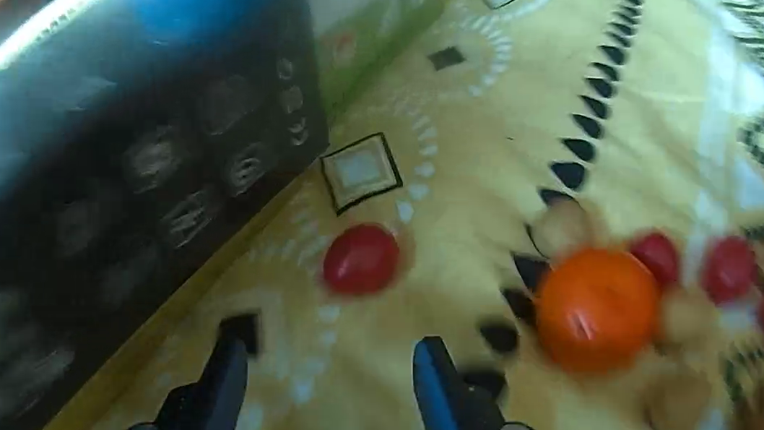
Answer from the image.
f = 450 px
the black shaver box at (76, 218) is the destination; in depth from the camera, the small red fruit at (361, 259) goes closer
The side of the image the black shaver box at (76, 218) must move toward to reach the small red fruit at (361, 259) is the right.
direction to move the orange at (598, 308) to reach the black shaver box at (76, 218), left or right: left
the on-screen vertical direction for getting the black shaver box at (76, 218) to the orange at (598, 308) is down
